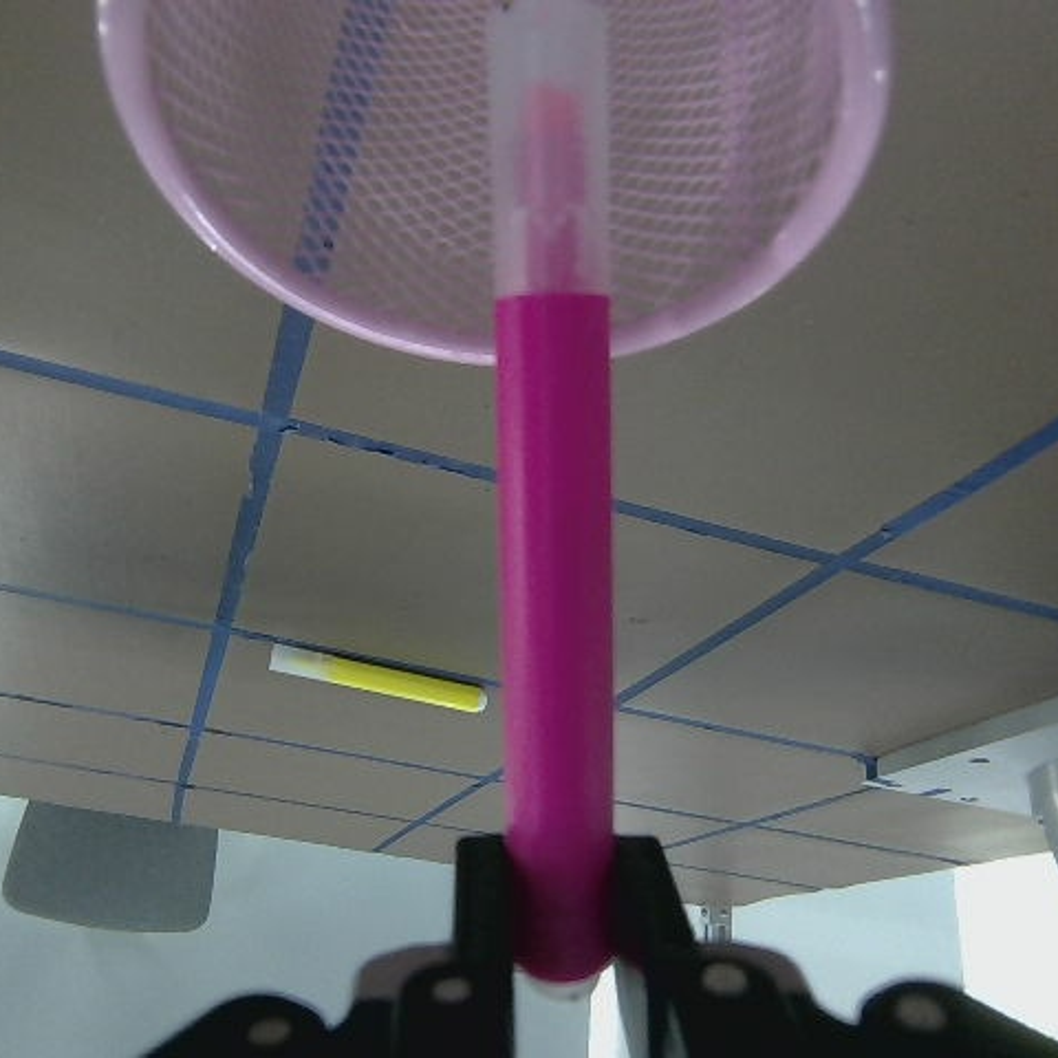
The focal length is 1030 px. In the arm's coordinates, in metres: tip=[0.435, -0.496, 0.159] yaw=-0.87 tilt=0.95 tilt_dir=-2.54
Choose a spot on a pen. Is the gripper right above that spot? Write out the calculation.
Pen: pixel (554, 618)
Going straight down, the gripper lands at: (617, 151)
Offset right in the picture: about -0.005 m
Offset up in the picture: about 0.046 m, ignoring height (the point only appears below the landing spot because of the viewpoint)
Picture right, in the arm's axes = (cos(yaw), sin(yaw)) = (cos(-0.87), sin(-0.87)) = (0.645, -0.764)
Picture up, in the arm's axes = (-sin(yaw), cos(yaw)) = (0.764, 0.645)
Move = offset right * picture right + offset up * picture up = -0.005 * (0.645, -0.764) + 0.046 * (0.764, 0.645) = (0.032, 0.033) m
Goal = tip + move = (0.435, -0.496) + (0.032, 0.033) = (0.467, -0.463) m
Length of the move = sqrt(0.032^2 + 0.033^2) = 0.046 m
Lined up (within 0.02 m)? 0.046 >= 0.02, so no
